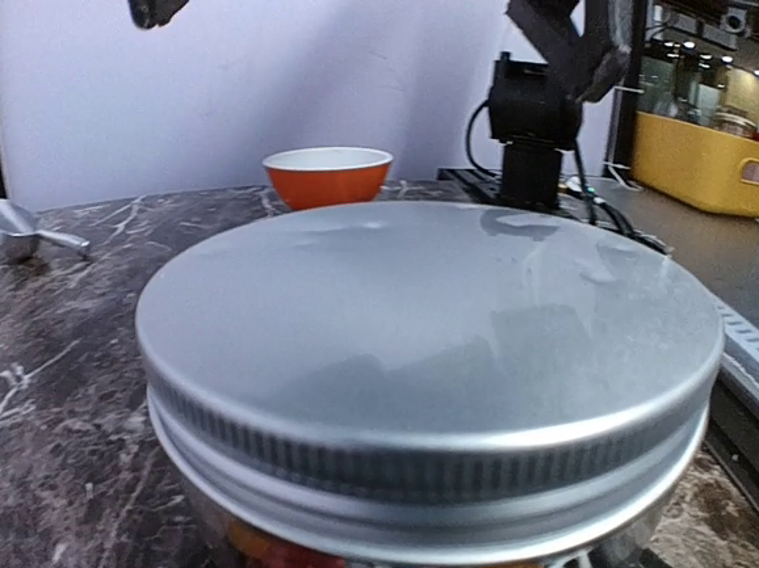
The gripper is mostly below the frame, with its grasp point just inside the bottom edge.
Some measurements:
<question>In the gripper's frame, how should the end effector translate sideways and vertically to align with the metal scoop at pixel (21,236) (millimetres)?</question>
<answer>left: 357 mm, up: 32 mm</answer>
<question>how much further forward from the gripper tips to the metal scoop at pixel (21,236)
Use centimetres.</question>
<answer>24.0 cm</answer>
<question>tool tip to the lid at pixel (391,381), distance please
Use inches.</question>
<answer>2.8 in</answer>
